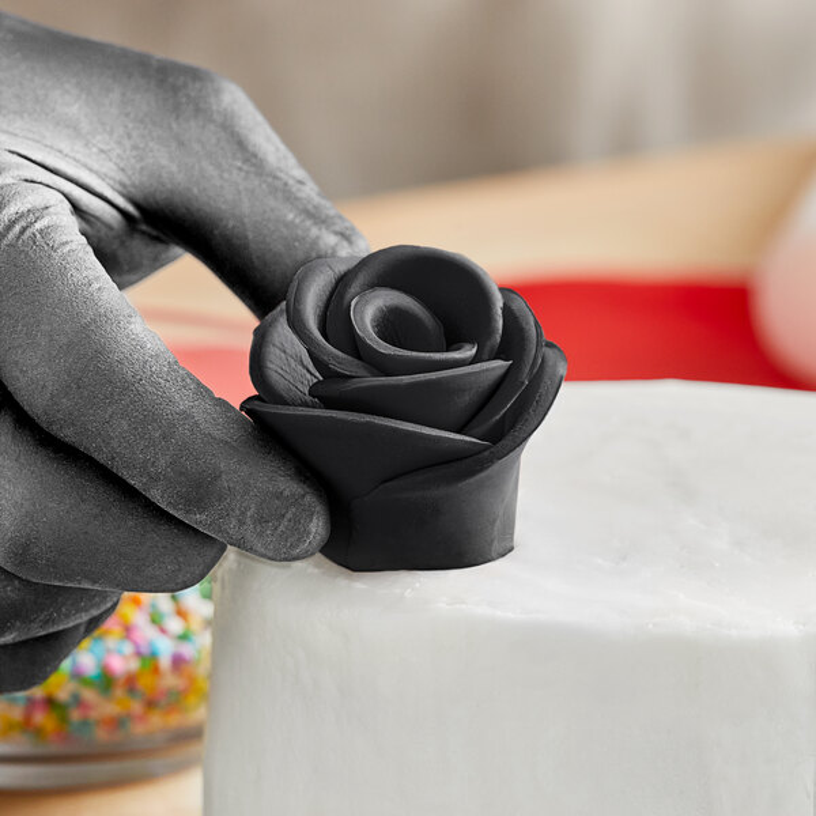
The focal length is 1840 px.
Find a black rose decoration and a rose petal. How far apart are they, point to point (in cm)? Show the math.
Black rose decoration: pixel (405, 401), depth ≈ 28.6 cm
Rose petal: pixel (358, 444), depth ≈ 28.9 cm
Gap across the image ≈ 1.0 cm
Depth gap = 28.9 − 28.6 = 0.3 cm
Distance = √(gap across the image² + depth gap²) = √(1.0² + 0.3²) = 1.0 cm
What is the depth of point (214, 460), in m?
0.289
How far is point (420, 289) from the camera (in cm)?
29.9
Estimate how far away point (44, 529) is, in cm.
29.9
